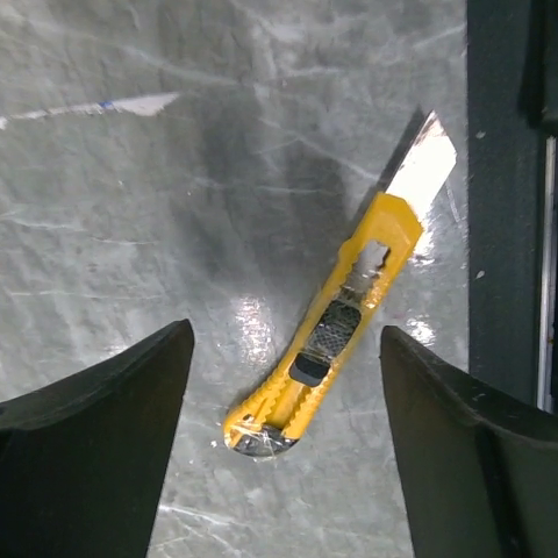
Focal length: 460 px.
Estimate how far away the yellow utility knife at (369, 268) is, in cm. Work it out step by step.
Physical size ≈ 15.3 cm
Opposite edges: (246, 453), (452, 145)
Size in the image = √((452 − 246)² + (453 − 145)²) = 371 px
Depth = focal length × physical size ÷ size in the image = 460 × 15.3 ÷ 371 = 19.0 cm
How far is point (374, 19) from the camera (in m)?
0.155
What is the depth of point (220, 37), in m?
0.157
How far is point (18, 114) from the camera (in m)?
0.165
